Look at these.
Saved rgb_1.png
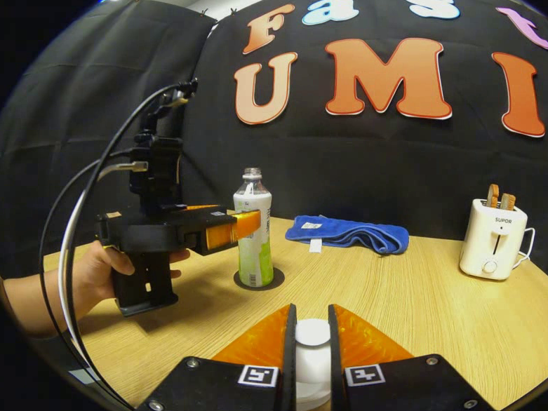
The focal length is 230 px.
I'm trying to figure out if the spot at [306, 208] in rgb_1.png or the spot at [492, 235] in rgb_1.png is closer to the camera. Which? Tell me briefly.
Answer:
The spot at [492, 235] in rgb_1.png is closest.
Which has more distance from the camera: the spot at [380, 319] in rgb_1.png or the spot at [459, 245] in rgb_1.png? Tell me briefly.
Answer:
The spot at [459, 245] in rgb_1.png lies farther out.
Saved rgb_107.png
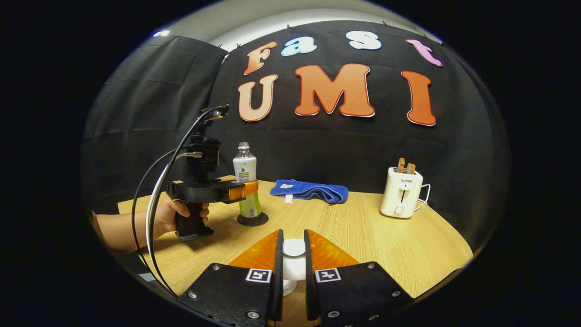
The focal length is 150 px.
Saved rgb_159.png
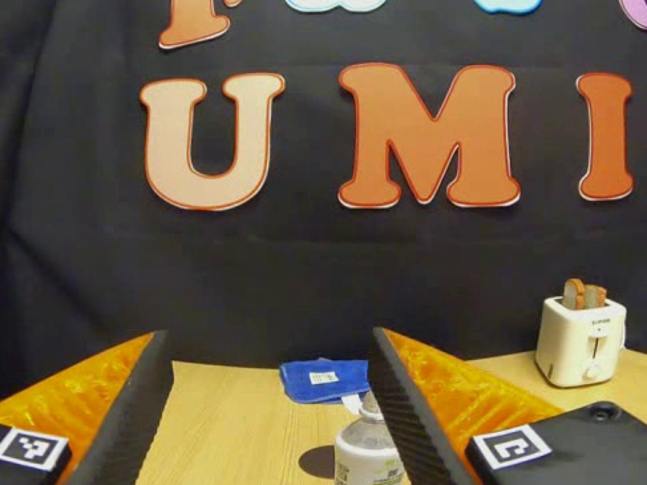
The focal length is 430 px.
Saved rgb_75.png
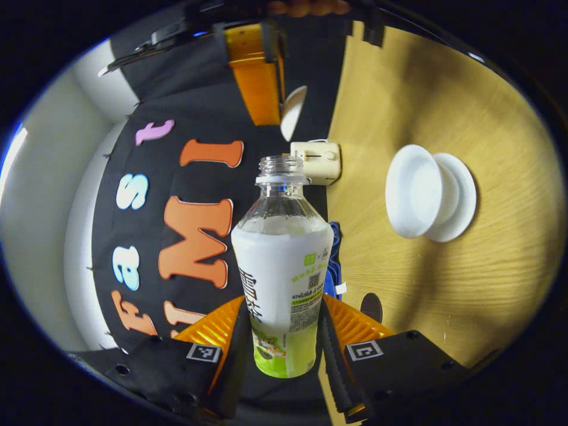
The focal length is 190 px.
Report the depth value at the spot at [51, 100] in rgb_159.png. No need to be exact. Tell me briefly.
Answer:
The spot at [51, 100] in rgb_159.png sits about 30 inches away.
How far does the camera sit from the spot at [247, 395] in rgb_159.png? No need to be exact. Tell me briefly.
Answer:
That's 28 inches.
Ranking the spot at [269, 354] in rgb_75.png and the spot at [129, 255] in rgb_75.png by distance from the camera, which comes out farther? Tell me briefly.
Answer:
The spot at [129, 255] in rgb_75.png, by depth.
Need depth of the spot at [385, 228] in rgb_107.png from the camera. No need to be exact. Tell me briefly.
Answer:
It's roughly 12 inches from the lens.
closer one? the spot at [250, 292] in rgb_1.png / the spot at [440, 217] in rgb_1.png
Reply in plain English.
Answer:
The spot at [250, 292] in rgb_1.png, by the look of it.
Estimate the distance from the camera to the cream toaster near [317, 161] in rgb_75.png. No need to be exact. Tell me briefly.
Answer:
21 inches from the camera.
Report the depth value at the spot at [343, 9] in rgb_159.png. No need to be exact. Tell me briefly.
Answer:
I'd estimate 31 inches.
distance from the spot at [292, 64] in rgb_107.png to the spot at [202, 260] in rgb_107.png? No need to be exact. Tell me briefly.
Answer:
The distance is about 37 inches.
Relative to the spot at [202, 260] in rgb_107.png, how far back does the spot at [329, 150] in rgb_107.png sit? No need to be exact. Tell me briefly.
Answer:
by 16 inches
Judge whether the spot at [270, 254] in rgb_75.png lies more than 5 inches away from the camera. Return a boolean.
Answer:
false
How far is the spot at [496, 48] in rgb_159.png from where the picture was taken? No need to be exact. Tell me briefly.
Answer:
30 inches or so.
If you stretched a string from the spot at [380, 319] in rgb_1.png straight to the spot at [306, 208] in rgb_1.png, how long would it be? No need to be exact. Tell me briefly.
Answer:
~20 inches
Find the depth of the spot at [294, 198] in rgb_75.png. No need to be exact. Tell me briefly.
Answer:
About 4 inches from the camera.
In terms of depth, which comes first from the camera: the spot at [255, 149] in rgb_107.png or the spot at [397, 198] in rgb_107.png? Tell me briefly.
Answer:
Looks like the spot at [397, 198] in rgb_107.png.
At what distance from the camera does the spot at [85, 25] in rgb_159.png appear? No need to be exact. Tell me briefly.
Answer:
Maybe 31 inches.
